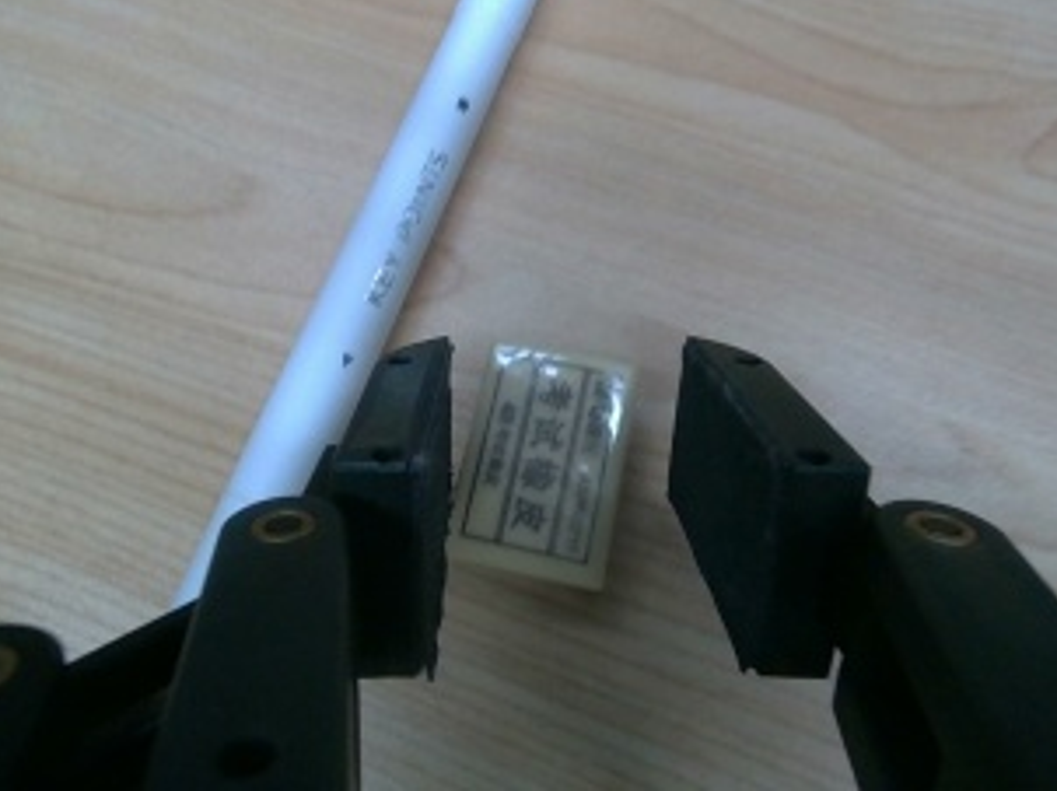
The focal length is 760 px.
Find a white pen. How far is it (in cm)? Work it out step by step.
Location: (404, 250)
Endpoints: (334, 264), (404, 297)
Size in the image = √((404 - 334)² + (297 - 264)²) = 77 px
Real size ≈ 1.2 cm
Distance = focal length × real size / size in the image = 760 × 1.2 / 77 = 11.8 cm
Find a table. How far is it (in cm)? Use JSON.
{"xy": [883, 162], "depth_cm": 13.1}
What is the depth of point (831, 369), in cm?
12.1
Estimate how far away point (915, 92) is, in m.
0.135
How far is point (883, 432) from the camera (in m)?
0.117
